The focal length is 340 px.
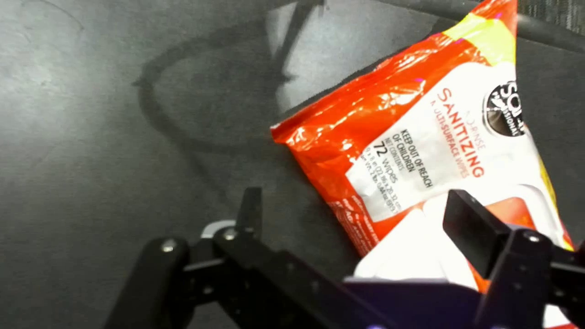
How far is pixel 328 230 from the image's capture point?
23.3 cm

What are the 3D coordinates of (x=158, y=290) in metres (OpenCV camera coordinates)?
(-0.035, 0.032, 0.087)

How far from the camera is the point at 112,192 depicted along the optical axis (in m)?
0.200

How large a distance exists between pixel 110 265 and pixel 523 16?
33.5 centimetres

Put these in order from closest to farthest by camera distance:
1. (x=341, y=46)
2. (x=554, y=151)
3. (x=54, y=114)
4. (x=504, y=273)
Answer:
(x=504, y=273) < (x=54, y=114) < (x=341, y=46) < (x=554, y=151)

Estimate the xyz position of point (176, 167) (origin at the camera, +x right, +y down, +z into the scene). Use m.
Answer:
(-0.072, 0.001, 0.206)

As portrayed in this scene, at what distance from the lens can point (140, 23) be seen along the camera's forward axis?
0.192 meters

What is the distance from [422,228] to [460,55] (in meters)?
0.100

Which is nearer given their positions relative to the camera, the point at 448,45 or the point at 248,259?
the point at 248,259

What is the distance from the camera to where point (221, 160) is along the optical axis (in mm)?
211

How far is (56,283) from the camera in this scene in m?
0.201

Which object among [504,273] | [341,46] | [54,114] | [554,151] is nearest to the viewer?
[504,273]

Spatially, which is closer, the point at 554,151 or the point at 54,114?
the point at 54,114

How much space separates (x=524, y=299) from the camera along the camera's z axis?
0.079 metres

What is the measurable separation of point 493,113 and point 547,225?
0.231ft

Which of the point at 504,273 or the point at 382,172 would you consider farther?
the point at 382,172

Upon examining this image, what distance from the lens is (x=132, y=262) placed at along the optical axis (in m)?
0.208

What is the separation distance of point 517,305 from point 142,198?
0.192m

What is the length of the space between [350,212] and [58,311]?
186mm

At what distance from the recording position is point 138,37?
0.192 meters

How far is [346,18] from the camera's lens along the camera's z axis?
21.8 cm

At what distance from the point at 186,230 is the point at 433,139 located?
0.159 meters

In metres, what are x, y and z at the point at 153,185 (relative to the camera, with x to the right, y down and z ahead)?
(-0.085, 0.012, 0.205)
